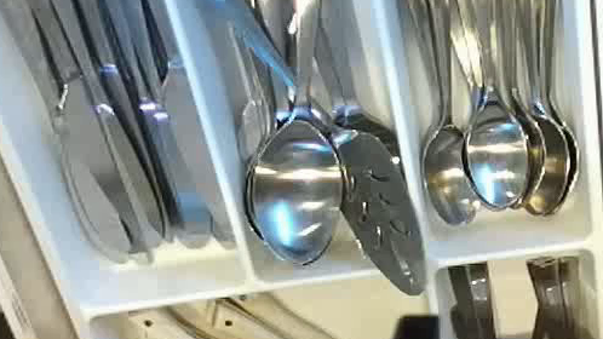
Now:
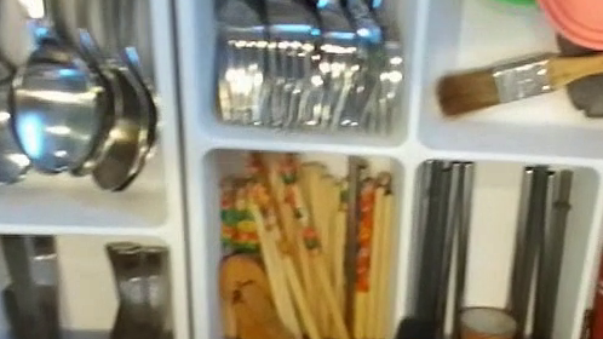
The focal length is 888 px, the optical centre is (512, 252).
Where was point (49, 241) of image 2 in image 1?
[484, 266]
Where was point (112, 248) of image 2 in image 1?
[531, 264]
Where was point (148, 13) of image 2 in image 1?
[566, 65]
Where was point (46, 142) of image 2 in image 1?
[496, 185]
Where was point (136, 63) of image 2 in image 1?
[554, 109]
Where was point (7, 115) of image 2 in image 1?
[462, 169]
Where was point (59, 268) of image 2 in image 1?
[491, 287]
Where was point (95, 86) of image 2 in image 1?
[524, 134]
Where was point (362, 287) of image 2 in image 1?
out of view
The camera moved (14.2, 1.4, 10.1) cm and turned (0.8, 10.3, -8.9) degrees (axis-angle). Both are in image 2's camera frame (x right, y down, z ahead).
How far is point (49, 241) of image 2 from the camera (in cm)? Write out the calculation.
Match in image 1: (484, 266)
Lens distortion: small
Without the rotation = (484, 266) rotated by (-0.8, -10.3, 8.9) degrees = (319, 262)
Shift in x = 319 - 49 = 270 px
Pixels from centre = 319 - 512 = -193 px
Depth = (focal length · move right - pixels from centre · move ahead) / shift = (888 · 14.2 - (-193) · 10.1) / 270 = (12609.6 - (-1949.3)) / 270 = 14558.9 / 270 = 53.9 cm
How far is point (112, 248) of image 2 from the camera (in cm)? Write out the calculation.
Match in image 1: (531, 264)
Lens distortion: small
Without the rotation = (531, 264) rotated by (-0.8, -10.3, 8.9) degrees = (368, 267)
Shift in x = 368 - 112 = 256 px
Pixels from centre = 368 - 512 = -144 px
Depth = (focal length · move right - pixels from centre · move ahead) / shift = (888 · 14.2 - (-144) · 10.1) / 256 = (12609.6 - (-1454.4)) / 256 = 14064 / 256 = 54.9 cm
